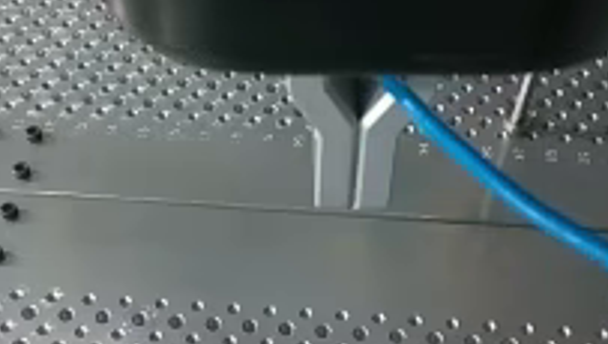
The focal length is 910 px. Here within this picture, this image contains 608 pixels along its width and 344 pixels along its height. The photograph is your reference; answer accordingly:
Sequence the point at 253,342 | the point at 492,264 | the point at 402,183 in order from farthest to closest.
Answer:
the point at 402,183 → the point at 492,264 → the point at 253,342

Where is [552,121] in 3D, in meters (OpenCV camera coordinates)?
(0.162, -0.033, 0.596)

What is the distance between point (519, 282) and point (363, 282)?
0.289ft

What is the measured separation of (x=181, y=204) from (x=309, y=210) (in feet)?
0.25

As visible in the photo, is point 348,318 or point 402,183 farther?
point 402,183

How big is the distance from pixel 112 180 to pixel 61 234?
0.155 feet

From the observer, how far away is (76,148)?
567 millimetres

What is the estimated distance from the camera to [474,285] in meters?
0.52

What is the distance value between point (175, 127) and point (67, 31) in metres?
0.12

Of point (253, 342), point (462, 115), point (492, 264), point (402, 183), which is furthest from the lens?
point (462, 115)

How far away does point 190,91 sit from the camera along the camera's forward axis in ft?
1.97

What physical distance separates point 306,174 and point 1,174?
0.610ft

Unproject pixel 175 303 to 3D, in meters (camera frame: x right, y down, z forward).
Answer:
(-0.071, 0.072, 0.500)

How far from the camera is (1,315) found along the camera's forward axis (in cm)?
49.1

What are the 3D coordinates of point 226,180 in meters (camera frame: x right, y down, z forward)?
(-0.048, 0.005, 0.555)

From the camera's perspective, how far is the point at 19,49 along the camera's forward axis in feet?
2.03

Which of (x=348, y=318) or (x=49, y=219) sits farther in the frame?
(x=49, y=219)

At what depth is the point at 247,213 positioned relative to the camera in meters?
0.54

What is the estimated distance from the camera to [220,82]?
608 millimetres

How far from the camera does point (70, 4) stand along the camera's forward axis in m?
0.65

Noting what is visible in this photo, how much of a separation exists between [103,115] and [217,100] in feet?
0.24

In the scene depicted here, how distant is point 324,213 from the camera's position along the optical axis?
1.779 feet
